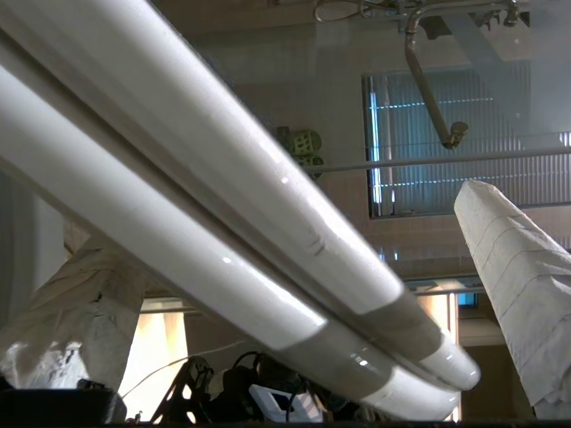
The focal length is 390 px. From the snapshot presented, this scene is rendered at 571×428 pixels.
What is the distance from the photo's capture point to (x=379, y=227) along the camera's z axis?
1633mm

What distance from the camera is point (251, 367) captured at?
0.643 meters

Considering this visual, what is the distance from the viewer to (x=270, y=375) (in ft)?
1.953

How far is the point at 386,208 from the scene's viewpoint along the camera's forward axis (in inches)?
64.54

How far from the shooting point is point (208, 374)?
647mm

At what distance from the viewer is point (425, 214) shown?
5.368ft

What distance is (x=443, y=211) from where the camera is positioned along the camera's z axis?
161.6cm

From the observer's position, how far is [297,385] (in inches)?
22.93

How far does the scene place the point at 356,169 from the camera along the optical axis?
164.6 cm
